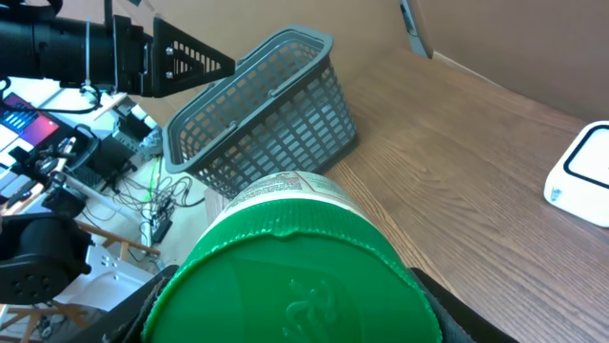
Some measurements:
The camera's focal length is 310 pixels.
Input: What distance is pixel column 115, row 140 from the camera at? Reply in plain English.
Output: Looking through the camera, pixel column 115, row 140 is about 300.8 centimeters away.
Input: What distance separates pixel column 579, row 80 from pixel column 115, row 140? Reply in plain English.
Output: The distance of pixel column 579, row 80 from pixel column 115, row 140 is about 339.0 centimeters.
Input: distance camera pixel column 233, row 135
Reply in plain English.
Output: The distance from the camera to pixel column 233, row 135 is 59.8 centimeters.
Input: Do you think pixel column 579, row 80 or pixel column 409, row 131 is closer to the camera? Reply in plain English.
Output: Checking pixel column 579, row 80 against pixel column 409, row 131, the one with less depth is pixel column 579, row 80.
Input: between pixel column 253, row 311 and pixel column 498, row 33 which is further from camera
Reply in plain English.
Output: Depth comparison of pixel column 253, row 311 and pixel column 498, row 33: the farther is pixel column 498, row 33.
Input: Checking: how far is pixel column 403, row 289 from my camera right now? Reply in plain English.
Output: Pixel column 403, row 289 has a depth from the camera of 6.9 centimeters.
